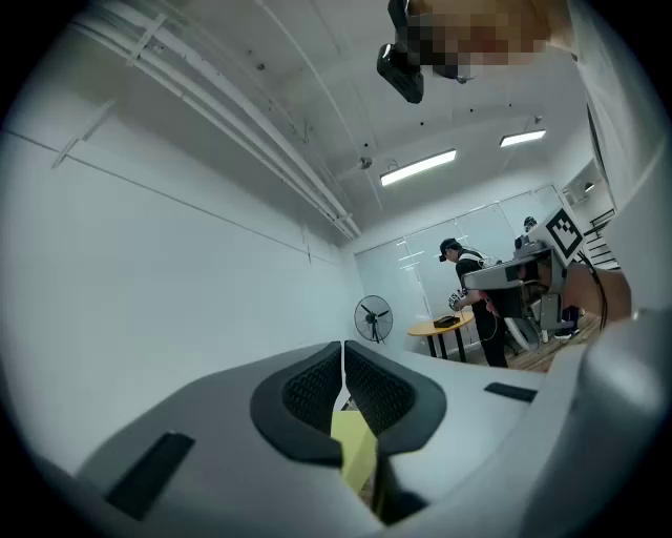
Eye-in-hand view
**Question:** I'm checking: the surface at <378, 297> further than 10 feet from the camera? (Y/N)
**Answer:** N

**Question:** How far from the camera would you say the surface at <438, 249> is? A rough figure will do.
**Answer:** About 9 feet from the camera.

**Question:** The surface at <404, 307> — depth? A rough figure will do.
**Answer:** Roughly 9 feet.

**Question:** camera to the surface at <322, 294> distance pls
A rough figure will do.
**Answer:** 7 feet.

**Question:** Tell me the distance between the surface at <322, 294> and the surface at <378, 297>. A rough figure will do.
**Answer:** Somewhere around 4 feet.

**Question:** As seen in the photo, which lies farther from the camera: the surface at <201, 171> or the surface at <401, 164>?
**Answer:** The surface at <401, 164> sits farther back.

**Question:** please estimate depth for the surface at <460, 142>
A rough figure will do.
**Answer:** It's roughly 7 feet from the lens.

